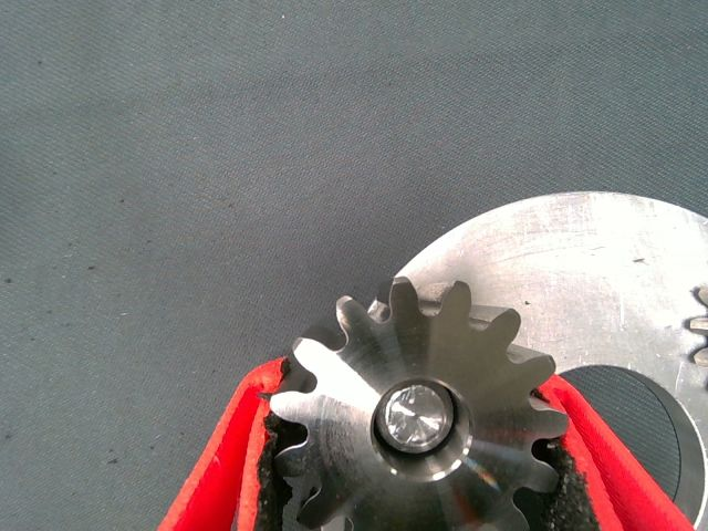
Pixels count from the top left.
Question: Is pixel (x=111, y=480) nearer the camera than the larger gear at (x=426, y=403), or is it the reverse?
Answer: The larger gear at (x=426, y=403).

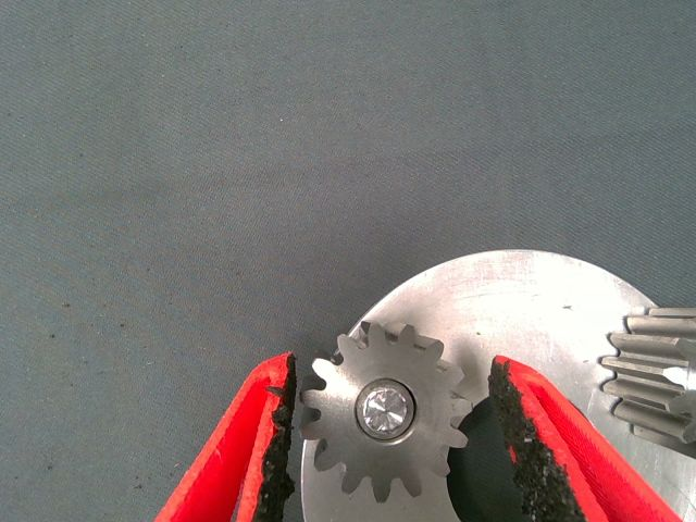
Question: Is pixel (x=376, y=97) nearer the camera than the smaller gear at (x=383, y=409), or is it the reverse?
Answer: The smaller gear at (x=383, y=409).

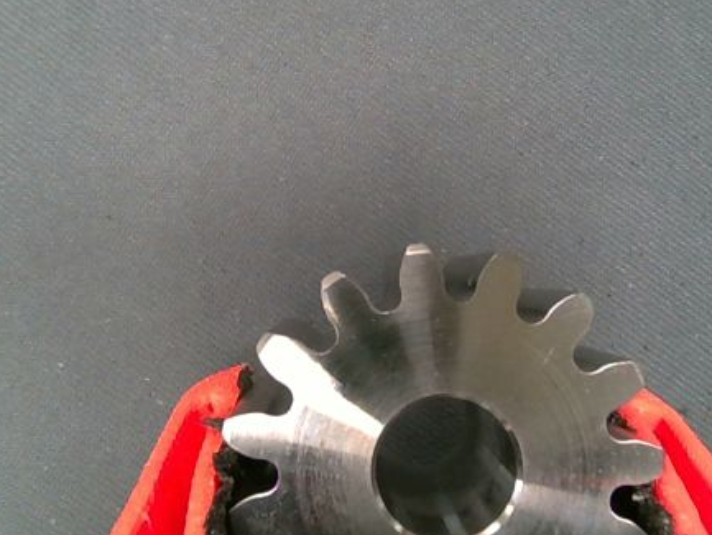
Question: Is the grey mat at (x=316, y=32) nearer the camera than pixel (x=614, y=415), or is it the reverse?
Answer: Pixel (x=614, y=415).

